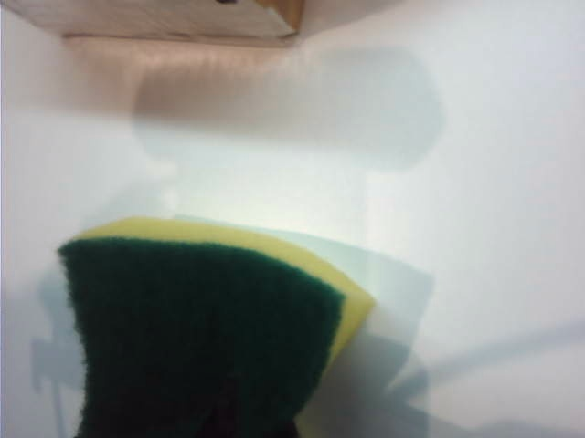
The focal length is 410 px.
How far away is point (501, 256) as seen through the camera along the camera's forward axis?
0.088m

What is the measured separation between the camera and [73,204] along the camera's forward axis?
5.82 inches

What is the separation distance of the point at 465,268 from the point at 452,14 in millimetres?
55

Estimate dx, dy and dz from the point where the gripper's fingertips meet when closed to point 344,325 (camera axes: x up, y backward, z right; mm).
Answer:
(11, -5, 20)

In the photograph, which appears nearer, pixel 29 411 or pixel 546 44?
pixel 546 44

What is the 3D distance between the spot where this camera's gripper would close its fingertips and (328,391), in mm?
21

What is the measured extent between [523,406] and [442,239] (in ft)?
0.124

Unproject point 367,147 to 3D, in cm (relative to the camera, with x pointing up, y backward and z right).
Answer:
(1.7, -10.0, 1.7)

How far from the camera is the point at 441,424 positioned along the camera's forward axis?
3.69 inches

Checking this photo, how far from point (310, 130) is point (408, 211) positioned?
0.106 ft

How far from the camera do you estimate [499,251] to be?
0.088 m

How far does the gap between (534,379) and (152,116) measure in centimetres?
12.2

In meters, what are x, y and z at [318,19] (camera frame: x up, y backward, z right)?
(0.050, -0.104, 0.005)

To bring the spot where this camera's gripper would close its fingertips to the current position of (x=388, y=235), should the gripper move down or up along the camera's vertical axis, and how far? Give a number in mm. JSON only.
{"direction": "up", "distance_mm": 33}

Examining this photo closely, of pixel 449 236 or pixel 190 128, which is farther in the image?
pixel 190 128

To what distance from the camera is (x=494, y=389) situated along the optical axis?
89mm

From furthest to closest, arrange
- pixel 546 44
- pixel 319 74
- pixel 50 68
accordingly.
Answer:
pixel 50 68 → pixel 319 74 → pixel 546 44

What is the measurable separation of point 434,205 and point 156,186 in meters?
0.083

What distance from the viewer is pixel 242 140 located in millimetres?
115

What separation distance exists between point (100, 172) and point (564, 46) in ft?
0.441

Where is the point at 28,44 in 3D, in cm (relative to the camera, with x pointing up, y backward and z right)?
(6.6, -15.7, -10.1)

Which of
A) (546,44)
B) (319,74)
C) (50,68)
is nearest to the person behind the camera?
(546,44)

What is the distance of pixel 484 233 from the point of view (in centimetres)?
8.9

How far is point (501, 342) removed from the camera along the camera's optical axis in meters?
0.088

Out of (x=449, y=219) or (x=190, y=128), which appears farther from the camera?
(x=190, y=128)

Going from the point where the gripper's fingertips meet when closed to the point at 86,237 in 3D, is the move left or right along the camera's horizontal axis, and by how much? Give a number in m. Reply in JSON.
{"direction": "left", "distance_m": 0.058}

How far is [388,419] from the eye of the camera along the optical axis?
10.0 centimetres
